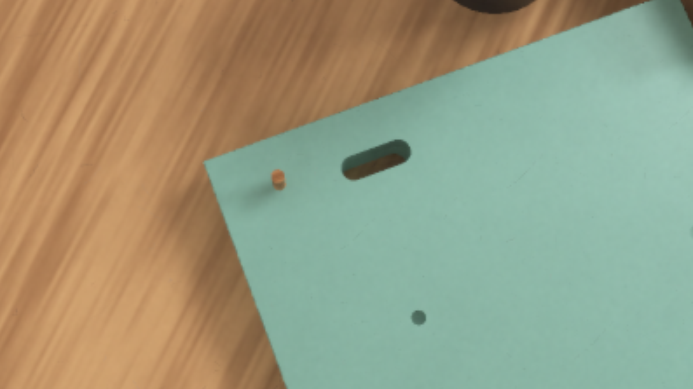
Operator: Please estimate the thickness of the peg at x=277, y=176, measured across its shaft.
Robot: ~0.2 inches
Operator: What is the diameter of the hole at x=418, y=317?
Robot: ~0.2 inches
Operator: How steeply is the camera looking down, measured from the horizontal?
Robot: ~77 degrees
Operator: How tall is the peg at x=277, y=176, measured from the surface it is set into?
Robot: ~0.5 inches
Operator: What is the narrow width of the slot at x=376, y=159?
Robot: ~0.4 inches
